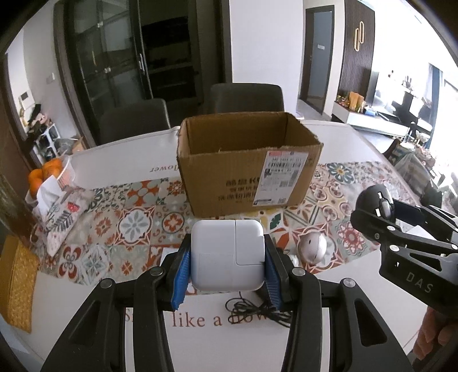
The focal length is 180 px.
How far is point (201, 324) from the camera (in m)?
0.218
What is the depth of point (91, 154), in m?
0.587
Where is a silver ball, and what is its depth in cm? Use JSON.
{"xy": [312, 247], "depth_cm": 26.9}
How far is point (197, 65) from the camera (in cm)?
128.3
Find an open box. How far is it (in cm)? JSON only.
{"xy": [246, 169], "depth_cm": 26.9}
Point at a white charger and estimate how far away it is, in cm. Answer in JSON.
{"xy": [227, 255], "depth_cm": 9.5}
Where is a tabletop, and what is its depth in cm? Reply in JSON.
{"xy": [338, 134], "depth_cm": 59.5}
